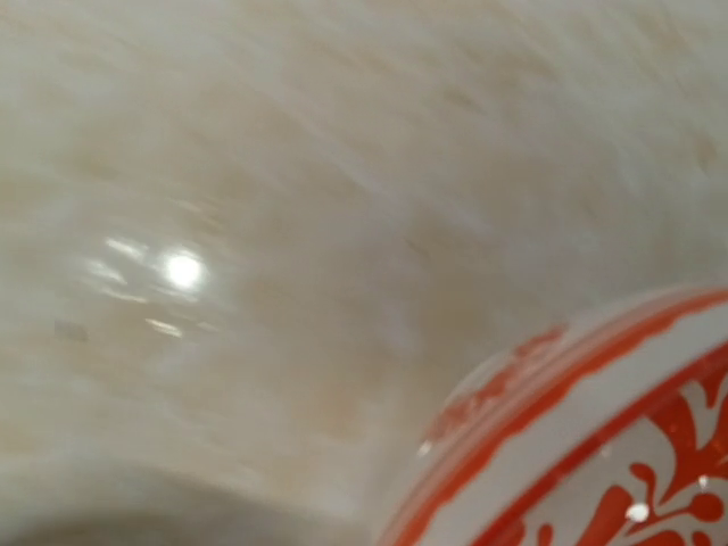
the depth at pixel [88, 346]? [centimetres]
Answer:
21.5 cm
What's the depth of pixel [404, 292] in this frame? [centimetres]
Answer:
23.7 cm
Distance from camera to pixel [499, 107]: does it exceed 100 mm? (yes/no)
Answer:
yes
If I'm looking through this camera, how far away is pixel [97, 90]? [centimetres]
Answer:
23.6 cm
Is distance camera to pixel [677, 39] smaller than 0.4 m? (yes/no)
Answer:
yes
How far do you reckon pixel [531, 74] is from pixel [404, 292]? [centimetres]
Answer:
12.7 cm
